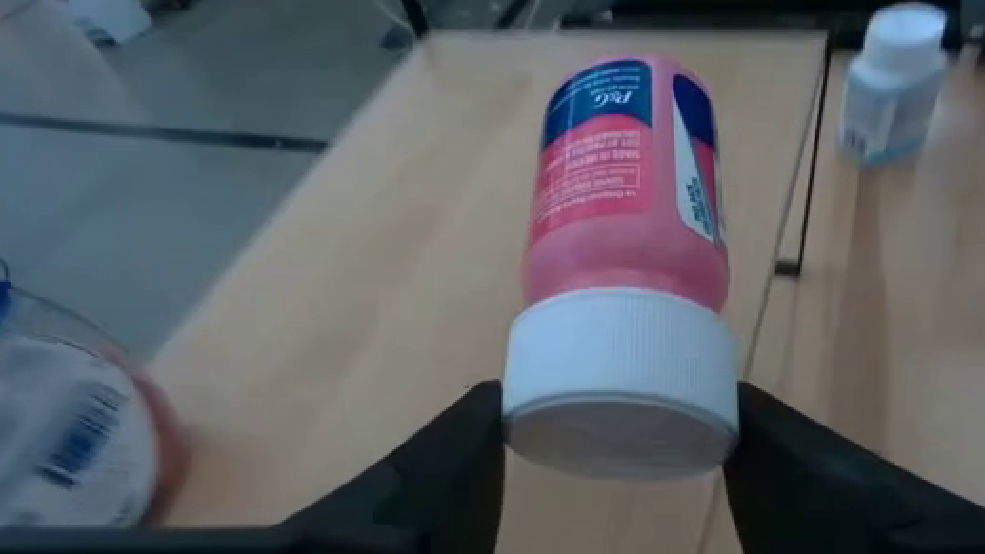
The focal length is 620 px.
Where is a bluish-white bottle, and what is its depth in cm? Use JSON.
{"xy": [894, 79], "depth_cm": 35.7}
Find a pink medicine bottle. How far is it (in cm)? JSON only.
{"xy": [622, 172], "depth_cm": 10.1}
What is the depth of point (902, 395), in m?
0.303
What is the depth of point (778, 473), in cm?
8.2
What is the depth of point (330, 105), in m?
2.173
